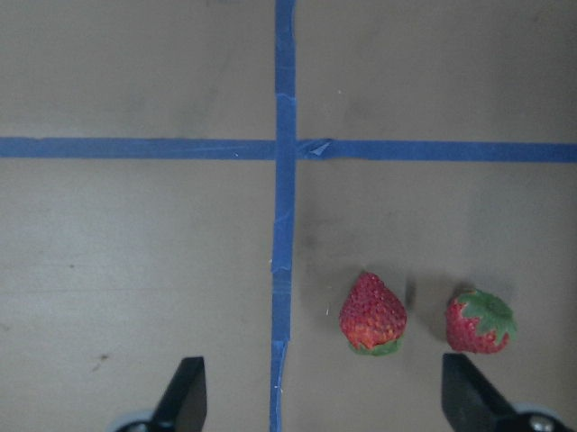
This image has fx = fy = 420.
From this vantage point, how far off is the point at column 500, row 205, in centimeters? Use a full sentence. The point at column 500, row 205 sits 21.6 cm from the camera.
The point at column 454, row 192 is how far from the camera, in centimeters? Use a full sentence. The point at column 454, row 192 sits 21.4 cm from the camera.
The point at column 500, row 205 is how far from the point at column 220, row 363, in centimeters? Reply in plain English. Straight-line distance, the point at column 220, row 363 to the point at column 500, row 205: 16.9 cm.
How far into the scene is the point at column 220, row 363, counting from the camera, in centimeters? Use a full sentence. The point at column 220, row 363 lies at roughly 22.4 cm from the camera.
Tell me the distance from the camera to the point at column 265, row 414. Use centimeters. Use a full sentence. The distance from the camera to the point at column 265, row 414 is 23.0 cm.
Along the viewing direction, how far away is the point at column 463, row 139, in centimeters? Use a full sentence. Relative to the camera, the point at column 463, row 139 sits at a depth of 21.0 cm.
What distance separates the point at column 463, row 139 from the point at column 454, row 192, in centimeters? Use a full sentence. The real-world distance between the point at column 463, row 139 and the point at column 454, row 192 is approximately 2.7 cm.
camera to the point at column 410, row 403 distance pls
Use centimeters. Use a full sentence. From where the picture was taken, the point at column 410, row 403 is about 23.4 cm away.
